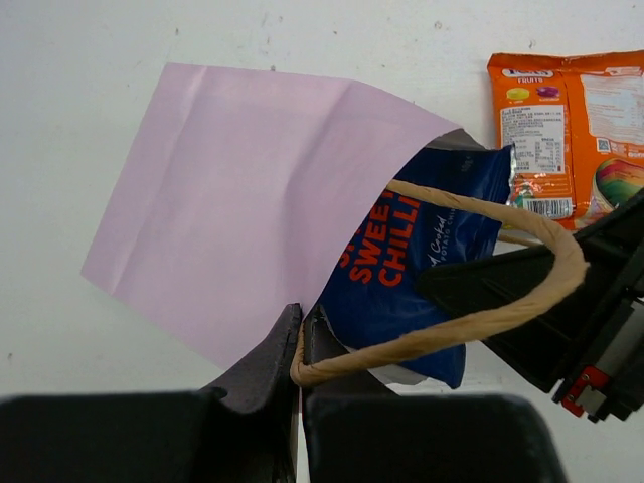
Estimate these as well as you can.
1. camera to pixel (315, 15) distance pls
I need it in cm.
Close to 37.5 cm.
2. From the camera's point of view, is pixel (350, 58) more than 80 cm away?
Nope
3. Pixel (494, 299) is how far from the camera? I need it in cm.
Somewhere near 18.3 cm.
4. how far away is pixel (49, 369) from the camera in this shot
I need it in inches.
I'd estimate 13.3 in.
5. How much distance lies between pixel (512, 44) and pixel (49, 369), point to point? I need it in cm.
About 51.3 cm apart.
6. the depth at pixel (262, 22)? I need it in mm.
Close to 376 mm.
